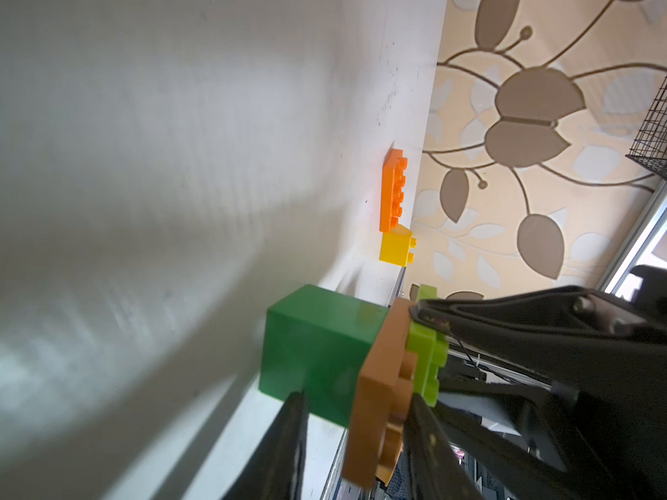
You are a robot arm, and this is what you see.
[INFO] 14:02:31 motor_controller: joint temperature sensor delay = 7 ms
Tell me how far into the scene the spot at pixel x=617, y=198 sits, measured from the camera. A rough figure will do. Use a full sentence. The spot at pixel x=617, y=198 appears at a camera distance of 46 centimeters.
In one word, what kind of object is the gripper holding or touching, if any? Brick
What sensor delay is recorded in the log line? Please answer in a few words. 7 ms
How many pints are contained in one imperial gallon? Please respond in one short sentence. One imperial gallon contains eight imperial pints.
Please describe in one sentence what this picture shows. A black gripper is positioned among colourful toy bricks on a pale, smooth surface, with floral-patterned wallpaper in the background.
Tell me the distance from the camera to the dark green brick at x=315, y=342. A rough figure will do. Use a full sentence. The z-distance from the camera to the dark green brick at x=315, y=342 is 10 centimeters.
